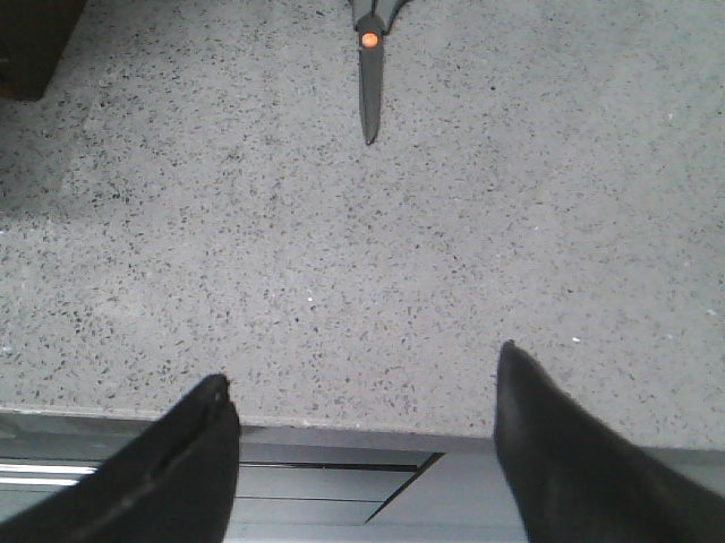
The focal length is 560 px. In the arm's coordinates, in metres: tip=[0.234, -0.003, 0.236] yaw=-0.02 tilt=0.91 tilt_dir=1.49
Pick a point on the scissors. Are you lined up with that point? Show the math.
Scissors: pixel (370, 28)
Going straight down, the gripper lands at: (351, 504)
Offset right in the image ≈ 0.012 m
Offset up in the image ≈ 0.279 m
Image right, in the arm's axes = (cos(yaw), sin(yaw)) = (cos(-0.02), sin(-0.02)) = (1.000, -0.020)
Image up, in the arm's axes = (-sin(yaw), cos(yaw)) = (0.020, 1.000)
Move = offset right × image right + offset up × image up = 0.012 × (1.000, -0.020) + 0.279 × (0.020, 1.000) = (0.018, 0.279) m
New position = tip + move = (0.234, -0.003) + (0.018, 0.279) = (0.252, 0.276) m
Length of the move = √(0.018² + 0.279²) = 0.280 m
Lined up (within 0.02 m)? 0.280 ≥ 0.02, so no
